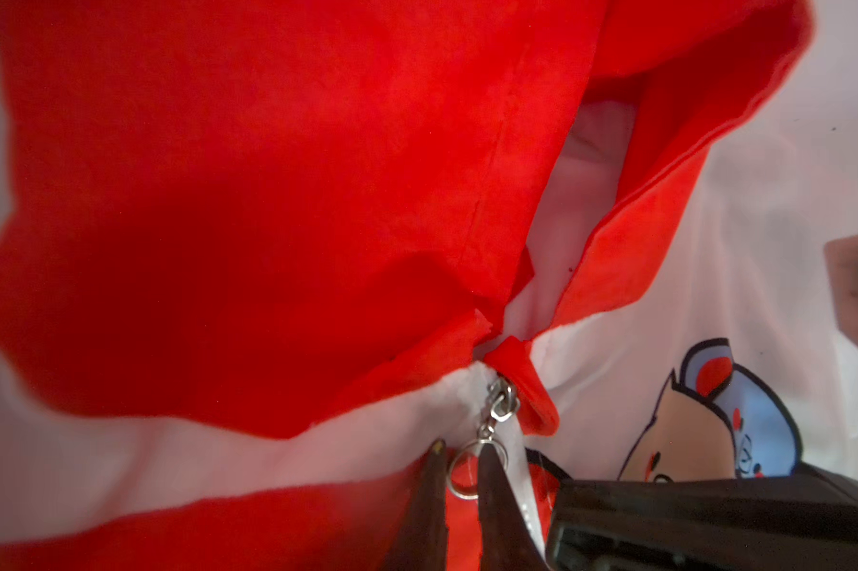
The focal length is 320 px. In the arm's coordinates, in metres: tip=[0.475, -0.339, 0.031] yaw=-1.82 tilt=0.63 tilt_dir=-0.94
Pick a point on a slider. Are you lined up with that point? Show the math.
Slider: at (503, 406)
Where the gripper would land, going straight down: (449, 450)
Gap right in the picture ≈ 0.019 m
Gap up in the picture ≈ 0.011 m
Picture right, in the arm's axes = (cos(yaw), sin(yaw)) = (cos(-1.82), sin(-1.82)) = (-0.247, -0.969)
Picture up, in the arm's axes = (-sin(yaw), cos(yaw)) = (0.969, -0.247)
Move = gap right · picture right + gap up · picture up = 0.019 · (-0.247, -0.969) + 0.011 · (0.969, -0.247) = (0.006, -0.021) m
New position = tip + move = (0.475, -0.339) + (0.006, -0.021) = (0.481, -0.360) m
Length of the move = √(0.006² + (-0.021)²) = 0.022 m
Lined up (within 0.02 m)? 0.022 ≥ 0.02, so no
